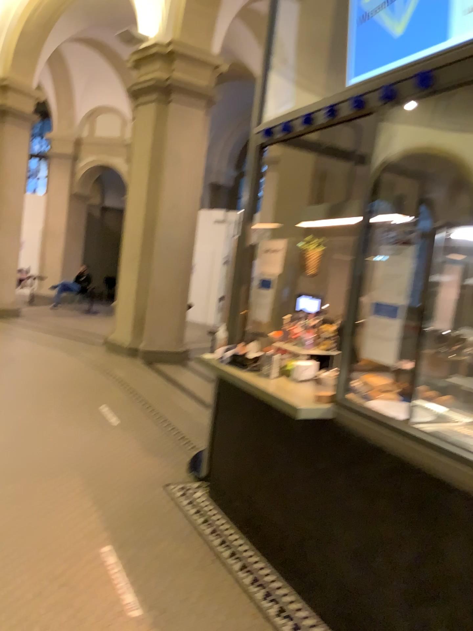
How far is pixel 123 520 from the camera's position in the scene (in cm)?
315

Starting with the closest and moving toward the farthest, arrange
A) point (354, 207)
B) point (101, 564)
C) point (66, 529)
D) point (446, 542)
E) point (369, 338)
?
point (446, 542) < point (369, 338) < point (101, 564) < point (66, 529) < point (354, 207)

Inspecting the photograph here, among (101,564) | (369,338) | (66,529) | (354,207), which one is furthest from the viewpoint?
(354,207)

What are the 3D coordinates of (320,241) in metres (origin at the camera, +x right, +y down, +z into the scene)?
(0.69, -0.55, 4.29)

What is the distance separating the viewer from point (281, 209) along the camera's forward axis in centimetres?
452

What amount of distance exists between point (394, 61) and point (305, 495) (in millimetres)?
2396

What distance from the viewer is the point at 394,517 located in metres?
2.08

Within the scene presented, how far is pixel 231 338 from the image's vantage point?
368 centimetres

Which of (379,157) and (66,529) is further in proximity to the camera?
(66,529)

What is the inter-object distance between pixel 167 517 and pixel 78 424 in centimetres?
183

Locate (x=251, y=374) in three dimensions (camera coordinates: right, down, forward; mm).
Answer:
(90, 378, 3008)

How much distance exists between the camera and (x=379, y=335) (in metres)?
2.38

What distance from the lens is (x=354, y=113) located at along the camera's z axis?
2498 mm

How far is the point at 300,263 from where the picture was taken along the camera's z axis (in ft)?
14.3

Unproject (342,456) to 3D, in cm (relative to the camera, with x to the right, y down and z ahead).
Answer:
(49, 67, 239)

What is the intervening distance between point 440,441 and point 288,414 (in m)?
0.76

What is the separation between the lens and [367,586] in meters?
2.18

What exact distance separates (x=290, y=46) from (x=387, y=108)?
2.60m

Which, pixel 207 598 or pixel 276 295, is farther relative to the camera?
pixel 276 295

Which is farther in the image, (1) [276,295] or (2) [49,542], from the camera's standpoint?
(1) [276,295]

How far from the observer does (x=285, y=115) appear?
304 centimetres

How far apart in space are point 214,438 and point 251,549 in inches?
31.6

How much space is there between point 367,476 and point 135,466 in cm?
226
